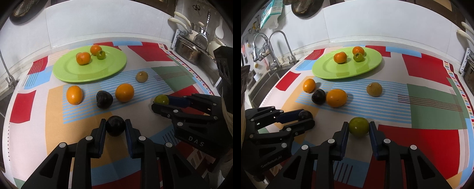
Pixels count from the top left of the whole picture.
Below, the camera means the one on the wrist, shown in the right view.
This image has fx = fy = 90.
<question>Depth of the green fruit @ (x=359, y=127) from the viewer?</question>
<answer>Maybe 10.4 centimetres.</answer>
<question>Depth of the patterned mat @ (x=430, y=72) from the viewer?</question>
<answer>Maybe 21.0 centimetres.</answer>
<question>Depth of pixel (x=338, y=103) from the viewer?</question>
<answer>Maybe 14.5 centimetres.</answer>
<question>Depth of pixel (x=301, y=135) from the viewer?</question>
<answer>Maybe 12.6 centimetres.</answer>
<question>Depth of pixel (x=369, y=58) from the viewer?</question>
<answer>Maybe 25.5 centimetres.</answer>
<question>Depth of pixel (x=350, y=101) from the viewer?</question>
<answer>Maybe 16.5 centimetres.</answer>
